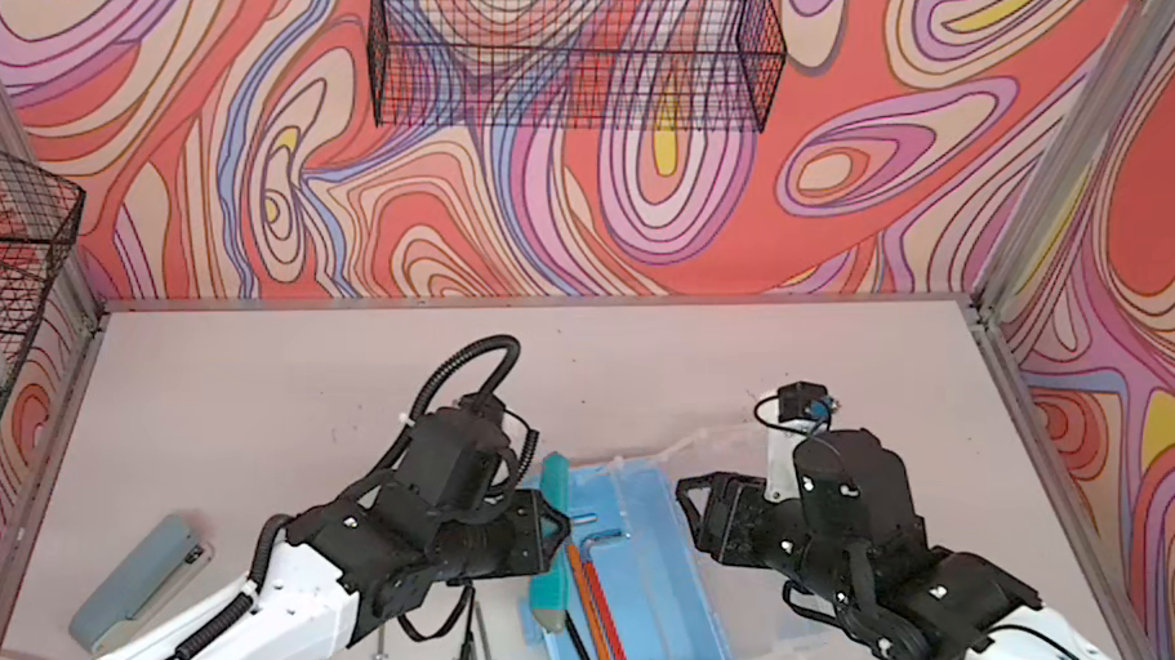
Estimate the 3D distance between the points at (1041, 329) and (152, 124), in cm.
110.2
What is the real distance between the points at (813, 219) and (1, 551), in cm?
103.3
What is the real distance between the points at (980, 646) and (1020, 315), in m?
0.838
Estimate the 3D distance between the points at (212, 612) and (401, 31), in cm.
70.8
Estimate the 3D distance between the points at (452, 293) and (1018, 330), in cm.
74.4
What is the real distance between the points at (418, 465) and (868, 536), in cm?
29.3
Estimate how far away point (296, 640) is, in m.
0.542
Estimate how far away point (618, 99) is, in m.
1.076
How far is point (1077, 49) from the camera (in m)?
1.012
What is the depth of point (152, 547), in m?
0.946
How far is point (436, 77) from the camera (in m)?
1.047
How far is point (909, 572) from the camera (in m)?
0.622
